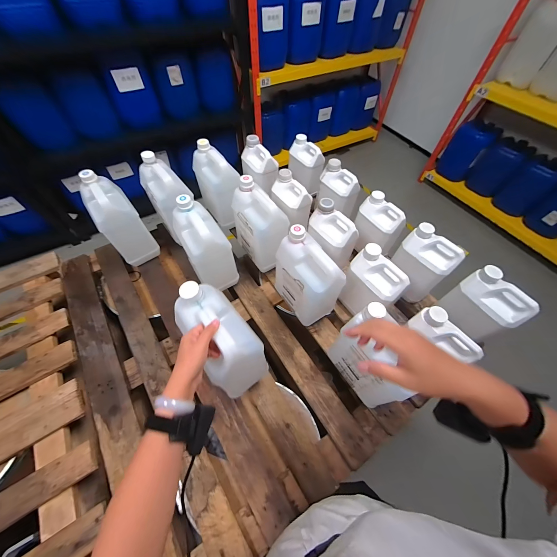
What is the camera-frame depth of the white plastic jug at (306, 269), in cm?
72.6
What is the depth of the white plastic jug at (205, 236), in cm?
76.4
